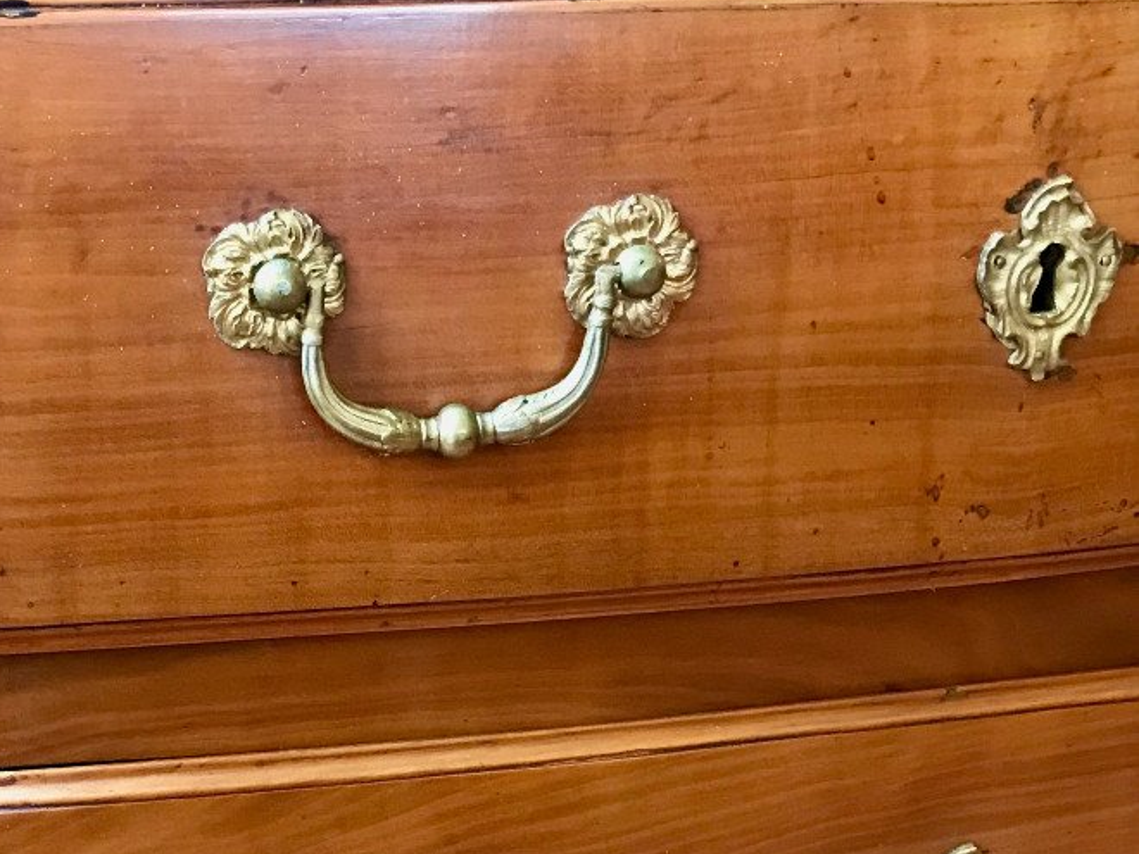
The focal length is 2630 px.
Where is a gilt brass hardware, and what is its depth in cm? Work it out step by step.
Position in the image: (309, 290)
Edges: (214, 326), (691, 290)
Apparent size = √((691 - 214)² + (326 - 290)²) = 478 px
Physical size ≈ 15.1 cm
Distance from the camera = focal length · physical size / apparent size = 2630 · 15.1 / 478 = 83.1 cm
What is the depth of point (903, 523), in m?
0.879
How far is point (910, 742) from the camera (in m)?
0.911
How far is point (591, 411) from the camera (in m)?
0.854
